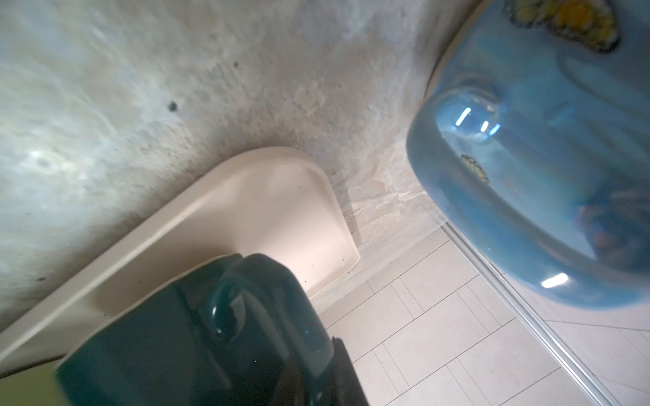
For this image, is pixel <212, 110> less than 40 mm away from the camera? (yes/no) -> No.
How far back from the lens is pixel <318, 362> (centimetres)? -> Around 7.9 cm.
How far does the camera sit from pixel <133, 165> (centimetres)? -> Roughly 6.9 cm from the viewpoint.
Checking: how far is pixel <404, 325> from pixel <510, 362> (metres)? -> ~0.279 m
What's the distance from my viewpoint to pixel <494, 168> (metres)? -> Roughly 0.100 m from the viewpoint.
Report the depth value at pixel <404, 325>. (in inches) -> 28.2 in.
